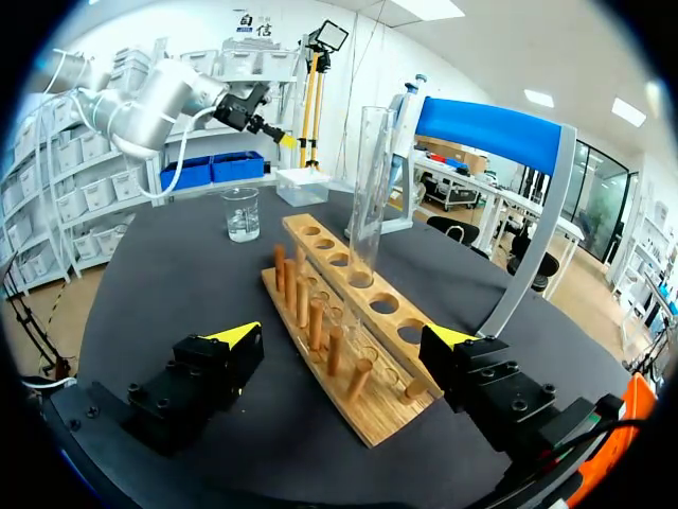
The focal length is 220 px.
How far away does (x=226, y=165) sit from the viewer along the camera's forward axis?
1400 mm

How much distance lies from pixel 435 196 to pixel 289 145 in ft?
10.164

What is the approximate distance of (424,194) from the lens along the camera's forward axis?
317.7 centimetres

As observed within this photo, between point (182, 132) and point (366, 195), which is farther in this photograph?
point (182, 132)

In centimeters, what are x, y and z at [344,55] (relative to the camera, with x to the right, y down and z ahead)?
(1.5, -221.1, 187.5)

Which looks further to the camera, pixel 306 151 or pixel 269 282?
pixel 306 151

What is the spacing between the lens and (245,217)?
34.3 cm

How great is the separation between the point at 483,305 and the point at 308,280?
25.3cm

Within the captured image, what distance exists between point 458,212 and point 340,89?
2467mm

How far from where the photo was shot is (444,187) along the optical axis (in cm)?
295.0

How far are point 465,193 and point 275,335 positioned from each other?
3710mm

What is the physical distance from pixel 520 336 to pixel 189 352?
34.9 centimetres

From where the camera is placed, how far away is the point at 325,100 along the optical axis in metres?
2.092

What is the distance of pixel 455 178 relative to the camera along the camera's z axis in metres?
1.635

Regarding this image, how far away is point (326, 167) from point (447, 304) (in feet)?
8.277

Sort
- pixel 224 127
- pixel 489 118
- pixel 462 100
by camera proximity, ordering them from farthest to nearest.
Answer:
1. pixel 462 100
2. pixel 224 127
3. pixel 489 118

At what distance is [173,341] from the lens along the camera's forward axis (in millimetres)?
175

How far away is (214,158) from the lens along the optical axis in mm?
1713

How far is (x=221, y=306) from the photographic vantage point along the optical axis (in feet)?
0.772

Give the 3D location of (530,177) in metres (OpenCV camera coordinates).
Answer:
(2.498, -0.935, 2.102)

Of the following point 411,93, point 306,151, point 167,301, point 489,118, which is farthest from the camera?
point 306,151

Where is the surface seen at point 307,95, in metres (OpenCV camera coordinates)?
(-0.275, -1.162, 1.418)

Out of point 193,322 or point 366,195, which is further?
point 193,322
